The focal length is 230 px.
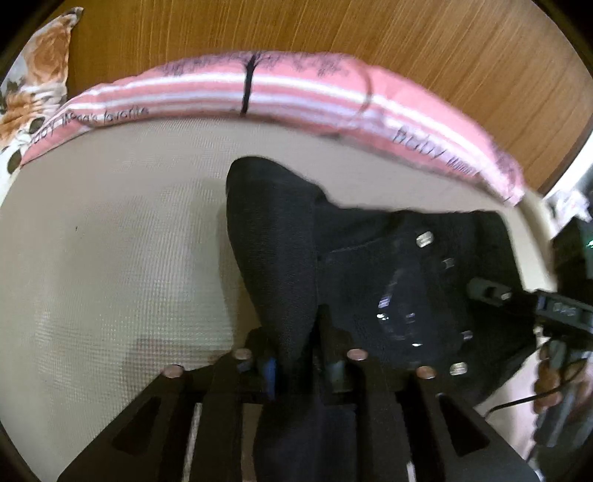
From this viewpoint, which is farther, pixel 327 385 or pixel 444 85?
pixel 444 85

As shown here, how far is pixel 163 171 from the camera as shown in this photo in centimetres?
18.4

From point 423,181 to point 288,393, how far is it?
323 mm

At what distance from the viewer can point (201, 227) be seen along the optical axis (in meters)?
0.169

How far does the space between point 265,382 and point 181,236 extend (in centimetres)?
13.3

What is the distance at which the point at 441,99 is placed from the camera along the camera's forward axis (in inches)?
13.67

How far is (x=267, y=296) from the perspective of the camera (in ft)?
0.350

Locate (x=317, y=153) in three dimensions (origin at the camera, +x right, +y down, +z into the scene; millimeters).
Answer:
(22, -111, 246)

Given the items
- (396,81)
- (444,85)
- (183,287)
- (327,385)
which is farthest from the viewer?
(444,85)

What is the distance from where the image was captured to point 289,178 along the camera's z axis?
149mm

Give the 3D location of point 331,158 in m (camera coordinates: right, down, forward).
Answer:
(0.040, -0.106, 0.248)

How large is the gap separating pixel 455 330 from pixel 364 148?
0.247 m

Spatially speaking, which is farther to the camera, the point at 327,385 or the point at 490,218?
the point at 490,218

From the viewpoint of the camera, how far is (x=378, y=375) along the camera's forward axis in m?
0.063

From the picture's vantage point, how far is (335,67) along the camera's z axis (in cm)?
21.3

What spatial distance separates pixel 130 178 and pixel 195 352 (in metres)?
0.173

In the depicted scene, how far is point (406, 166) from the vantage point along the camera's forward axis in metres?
0.292

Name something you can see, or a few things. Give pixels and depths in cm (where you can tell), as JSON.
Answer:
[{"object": "floral orange-and-white pillow", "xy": [37, 81]}, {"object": "cream bed sheet", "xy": [111, 259], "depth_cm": 13.6}, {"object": "wooden headboard", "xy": [370, 26]}]
